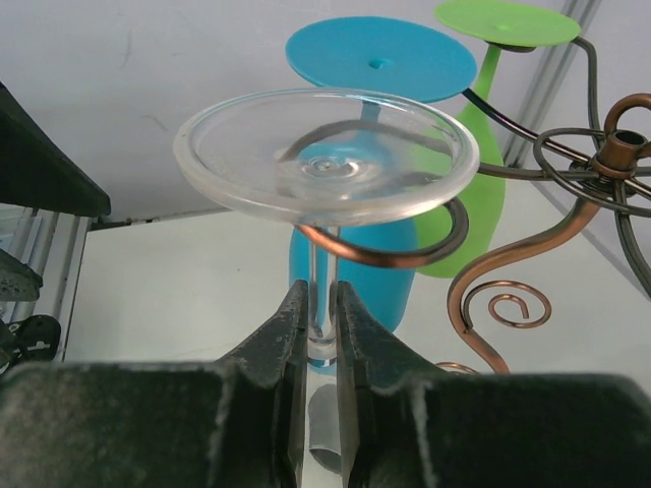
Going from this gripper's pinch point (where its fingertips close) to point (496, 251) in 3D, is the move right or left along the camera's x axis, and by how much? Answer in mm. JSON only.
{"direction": "right", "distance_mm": 85}

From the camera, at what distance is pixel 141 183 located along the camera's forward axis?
23.36 inches

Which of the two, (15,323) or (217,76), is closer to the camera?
(15,323)

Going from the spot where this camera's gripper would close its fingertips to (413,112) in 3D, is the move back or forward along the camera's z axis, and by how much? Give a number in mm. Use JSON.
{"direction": "back", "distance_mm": 38}

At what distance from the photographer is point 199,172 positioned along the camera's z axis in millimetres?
86

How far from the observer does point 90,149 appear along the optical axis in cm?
53.7

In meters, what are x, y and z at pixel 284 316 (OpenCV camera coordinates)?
(-0.012, 0.019, 0.106)

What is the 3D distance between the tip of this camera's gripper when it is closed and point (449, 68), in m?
0.099

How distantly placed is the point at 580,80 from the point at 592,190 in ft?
1.930

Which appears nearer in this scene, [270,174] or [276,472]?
[276,472]

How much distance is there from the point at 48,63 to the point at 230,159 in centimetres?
50.6

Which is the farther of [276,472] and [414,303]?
[414,303]

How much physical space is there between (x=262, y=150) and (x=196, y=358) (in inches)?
14.87

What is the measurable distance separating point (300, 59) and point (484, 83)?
13.4 cm

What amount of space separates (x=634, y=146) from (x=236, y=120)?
0.136 metres

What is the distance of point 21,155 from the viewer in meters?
0.203

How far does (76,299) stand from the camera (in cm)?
46.6

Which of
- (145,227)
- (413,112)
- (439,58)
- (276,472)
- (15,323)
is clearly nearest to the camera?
(276,472)

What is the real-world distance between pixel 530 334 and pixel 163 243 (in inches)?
18.99

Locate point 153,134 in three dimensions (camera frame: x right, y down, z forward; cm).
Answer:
(-24.3, -15.1, 54.6)

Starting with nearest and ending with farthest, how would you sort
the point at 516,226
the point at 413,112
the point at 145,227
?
the point at 413,112 → the point at 145,227 → the point at 516,226

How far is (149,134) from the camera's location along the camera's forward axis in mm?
545

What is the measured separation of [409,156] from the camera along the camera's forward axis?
0.098 m

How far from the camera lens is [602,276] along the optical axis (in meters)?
0.548

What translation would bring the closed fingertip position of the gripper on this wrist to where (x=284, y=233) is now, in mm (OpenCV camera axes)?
(-61, -32, 414)

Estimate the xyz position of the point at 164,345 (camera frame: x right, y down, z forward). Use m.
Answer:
(-0.180, 0.111, 0.432)

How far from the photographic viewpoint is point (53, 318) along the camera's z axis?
0.433 metres
